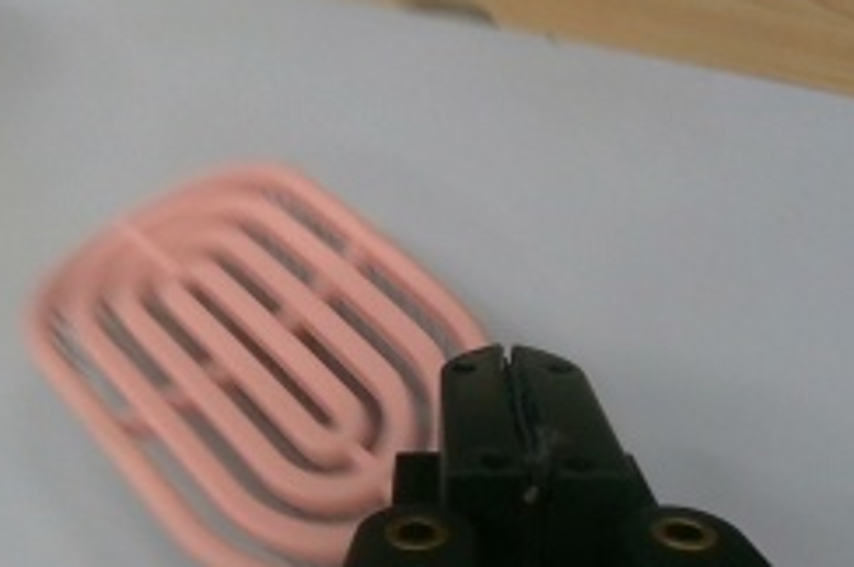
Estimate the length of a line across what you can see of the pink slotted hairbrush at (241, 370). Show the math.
True size ≈ 7.7 cm
Endpoints: (140, 496), (363, 222)
Apparent size = √((363 − 140)² + (496 − 222)²) = 353 px
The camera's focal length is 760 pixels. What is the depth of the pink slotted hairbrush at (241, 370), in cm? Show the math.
Depth = focal length × true size ÷ apparent size = 760 × 7.7 ÷ 353 = 16.6 cm
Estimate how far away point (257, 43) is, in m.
0.256
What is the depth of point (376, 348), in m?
0.167
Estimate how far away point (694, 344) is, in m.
0.190
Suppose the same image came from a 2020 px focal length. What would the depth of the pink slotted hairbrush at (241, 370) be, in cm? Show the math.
Depth = focal length × true size ÷ apparent size = 2020 × 7.7 ÷ 353 = 44.1 cm
